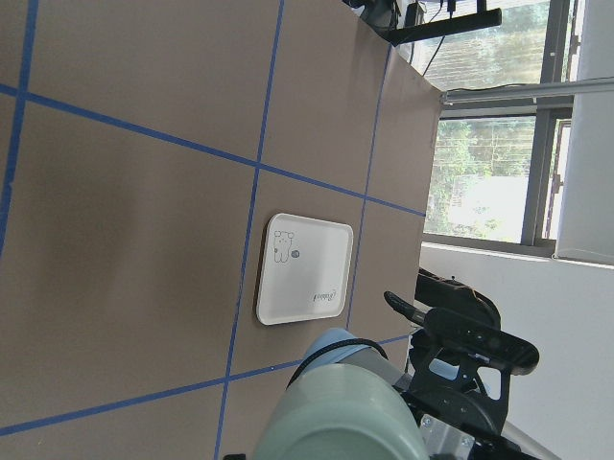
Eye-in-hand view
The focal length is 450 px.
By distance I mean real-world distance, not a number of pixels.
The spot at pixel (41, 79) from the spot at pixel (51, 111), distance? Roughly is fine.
4 centimetres
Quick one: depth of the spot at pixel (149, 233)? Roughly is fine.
66 centimetres
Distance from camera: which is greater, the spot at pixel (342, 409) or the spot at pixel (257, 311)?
The spot at pixel (257, 311)
